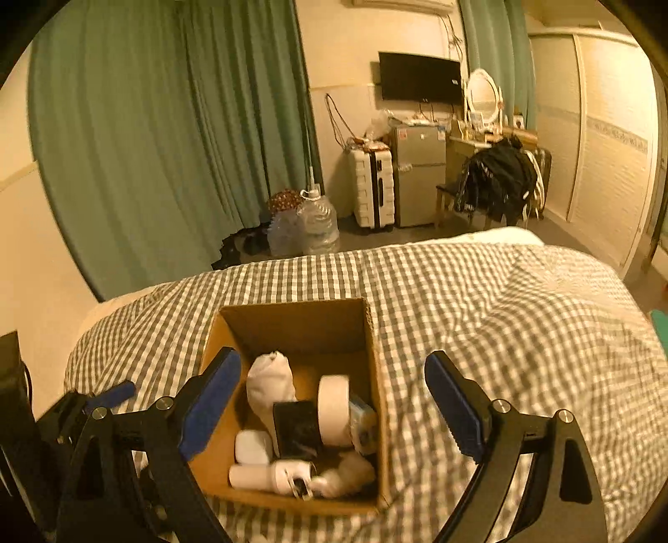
Prompt: What is the depth value of the small white case at pixel (253, 447) (centimetres)? Answer in a sentence.
Response: From where the picture was taken, the small white case at pixel (253, 447) is about 24.9 centimeters away.

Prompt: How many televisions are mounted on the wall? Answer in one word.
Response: One

Prompt: Estimate the real-world distance between the box at pixel (292, 322) and the checked bed at pixel (522, 318). I need it in centimetres. Answer in a sentence.
Response: The distance from the box at pixel (292, 322) to the checked bed at pixel (522, 318) is 31.5 centimeters.

Prompt: Is the spot at pixel (299, 430) in excess of 10 centimeters from the lens?
Response: Yep

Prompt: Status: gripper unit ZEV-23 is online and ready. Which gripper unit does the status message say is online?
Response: Unit ZEV-23

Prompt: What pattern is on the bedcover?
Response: It has a checked pattern of dark and white squares.

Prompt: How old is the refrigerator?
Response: The photo doesn't show how old the refrigerator is, so I can't tell.

Prompt: am i right that the checked bed at pixel (522, 318) is further from camera than the white tube at pixel (267, 476)
Response: Yep

